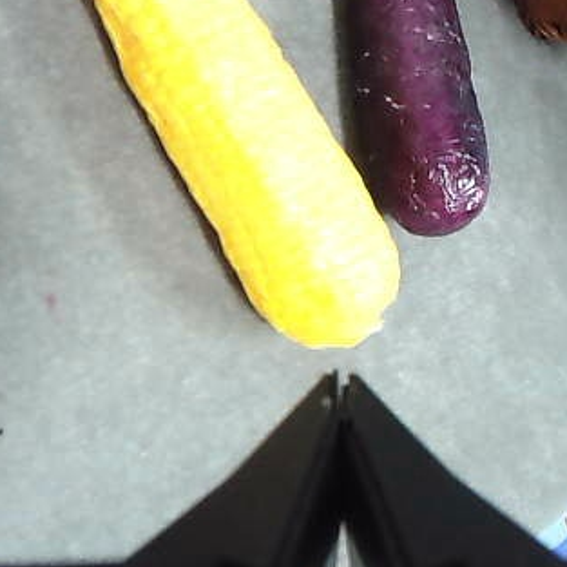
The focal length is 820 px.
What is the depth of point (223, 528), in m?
0.085
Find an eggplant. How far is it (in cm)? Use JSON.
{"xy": [417, 109], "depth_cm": 26.5}
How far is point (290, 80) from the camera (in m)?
0.223
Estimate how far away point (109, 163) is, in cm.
22.1
